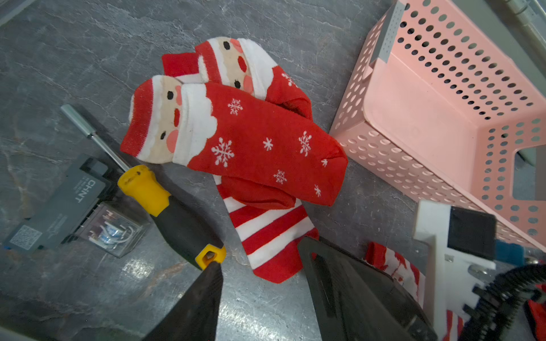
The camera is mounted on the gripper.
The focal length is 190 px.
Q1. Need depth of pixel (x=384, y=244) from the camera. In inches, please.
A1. Around 9.8 in

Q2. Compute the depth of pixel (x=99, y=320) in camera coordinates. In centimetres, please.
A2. Around 15.4 cm

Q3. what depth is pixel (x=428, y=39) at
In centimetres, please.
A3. Around 26.8 cm

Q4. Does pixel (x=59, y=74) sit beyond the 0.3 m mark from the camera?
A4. No

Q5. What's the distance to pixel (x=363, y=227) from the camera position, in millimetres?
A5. Around 244 mm

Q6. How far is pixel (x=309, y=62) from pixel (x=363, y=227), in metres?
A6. Around 0.215 m

